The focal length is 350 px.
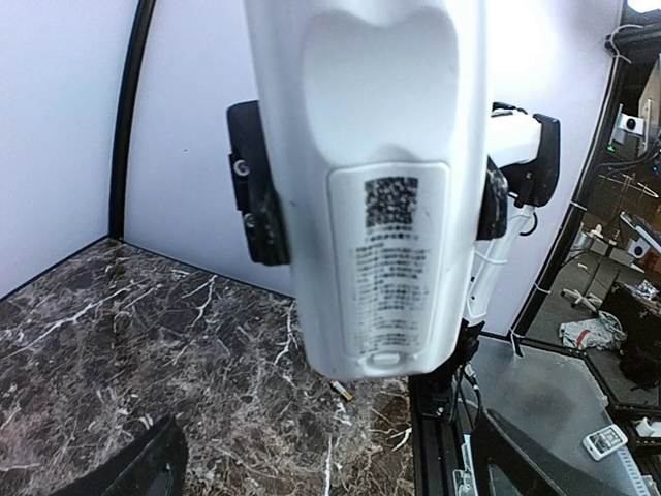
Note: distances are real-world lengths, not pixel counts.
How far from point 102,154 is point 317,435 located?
2.367 feet

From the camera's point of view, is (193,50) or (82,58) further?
(193,50)

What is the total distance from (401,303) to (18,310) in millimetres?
636

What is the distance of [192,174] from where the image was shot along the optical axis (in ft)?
2.433

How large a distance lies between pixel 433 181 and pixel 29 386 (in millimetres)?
521

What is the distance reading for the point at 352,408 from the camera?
18.96 inches

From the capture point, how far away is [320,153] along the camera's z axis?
65 millimetres

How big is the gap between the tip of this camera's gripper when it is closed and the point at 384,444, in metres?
0.408

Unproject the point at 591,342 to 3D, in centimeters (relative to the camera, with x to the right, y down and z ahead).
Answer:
(245.2, 84.7, 250.4)

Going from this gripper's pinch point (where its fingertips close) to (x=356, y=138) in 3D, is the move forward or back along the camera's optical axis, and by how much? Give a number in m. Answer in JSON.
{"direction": "back", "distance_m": 0.029}

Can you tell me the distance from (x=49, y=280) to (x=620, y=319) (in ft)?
12.933

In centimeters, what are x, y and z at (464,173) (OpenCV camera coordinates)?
(2.9, -1.6, 6.7)

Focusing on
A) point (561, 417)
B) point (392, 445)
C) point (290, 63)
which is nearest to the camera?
point (290, 63)

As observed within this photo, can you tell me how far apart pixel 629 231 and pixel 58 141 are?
1.242 m

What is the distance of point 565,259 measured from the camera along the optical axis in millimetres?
655

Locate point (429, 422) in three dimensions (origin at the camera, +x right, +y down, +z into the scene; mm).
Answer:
(164, 264, 482)

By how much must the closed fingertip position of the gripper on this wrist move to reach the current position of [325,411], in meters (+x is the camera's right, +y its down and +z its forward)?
(0.003, 0.175, 0.373)

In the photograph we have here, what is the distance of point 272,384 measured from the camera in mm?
490

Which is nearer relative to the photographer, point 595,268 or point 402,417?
point 402,417

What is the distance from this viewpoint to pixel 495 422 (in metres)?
0.080

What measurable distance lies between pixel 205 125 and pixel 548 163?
0.644 m

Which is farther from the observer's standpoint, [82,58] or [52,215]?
[52,215]

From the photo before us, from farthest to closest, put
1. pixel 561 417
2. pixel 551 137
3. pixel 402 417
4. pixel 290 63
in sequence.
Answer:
pixel 561 417, pixel 402 417, pixel 551 137, pixel 290 63

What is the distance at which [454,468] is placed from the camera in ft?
1.326

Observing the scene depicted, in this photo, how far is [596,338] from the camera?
2482mm

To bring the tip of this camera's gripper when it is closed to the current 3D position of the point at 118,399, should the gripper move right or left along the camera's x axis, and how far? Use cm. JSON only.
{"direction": "left", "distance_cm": 26.5}

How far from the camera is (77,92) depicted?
0.533 meters
